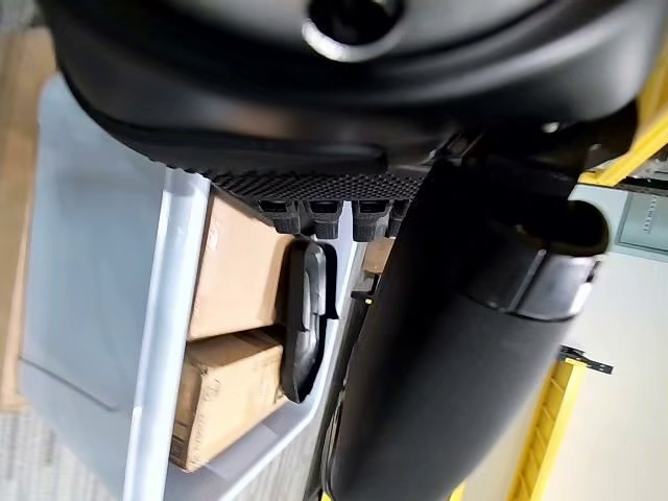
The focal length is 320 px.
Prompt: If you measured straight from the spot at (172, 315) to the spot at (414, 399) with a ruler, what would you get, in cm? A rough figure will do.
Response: 27 cm.

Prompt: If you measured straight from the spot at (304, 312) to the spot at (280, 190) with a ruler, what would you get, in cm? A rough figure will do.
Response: 48 cm.

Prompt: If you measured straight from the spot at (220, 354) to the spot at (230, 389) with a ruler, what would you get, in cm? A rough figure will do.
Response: 6 cm.

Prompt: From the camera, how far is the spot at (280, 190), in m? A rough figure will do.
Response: 0.09 m.

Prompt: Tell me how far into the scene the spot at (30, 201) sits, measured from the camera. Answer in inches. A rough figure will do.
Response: 15 in.

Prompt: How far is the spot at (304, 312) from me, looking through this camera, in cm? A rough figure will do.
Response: 55 cm.

